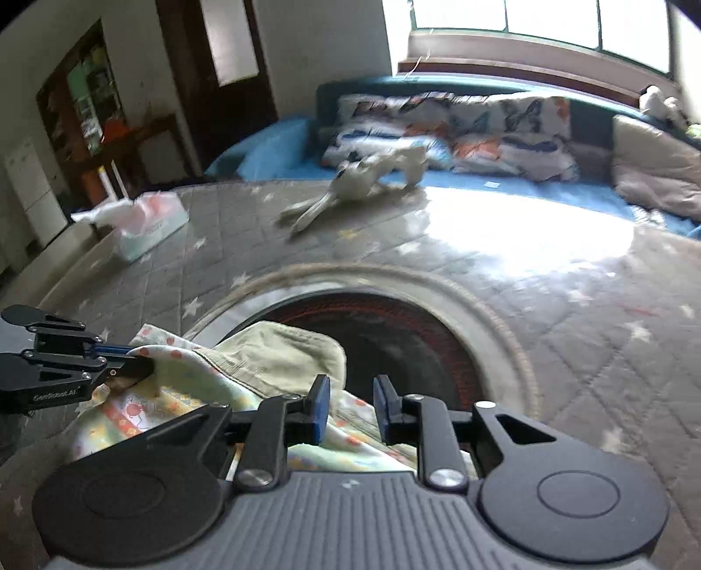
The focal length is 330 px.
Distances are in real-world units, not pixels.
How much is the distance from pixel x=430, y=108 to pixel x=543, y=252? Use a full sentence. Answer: A string stretched from pixel x=430, y=108 to pixel x=543, y=252 would measure 136.0 cm.
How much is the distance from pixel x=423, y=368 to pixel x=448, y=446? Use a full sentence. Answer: A string stretched from pixel x=423, y=368 to pixel x=448, y=446 would measure 17.3 cm.
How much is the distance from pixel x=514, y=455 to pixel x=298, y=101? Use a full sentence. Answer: A string stretched from pixel x=514, y=455 to pixel x=298, y=101 would measure 213.1 cm.
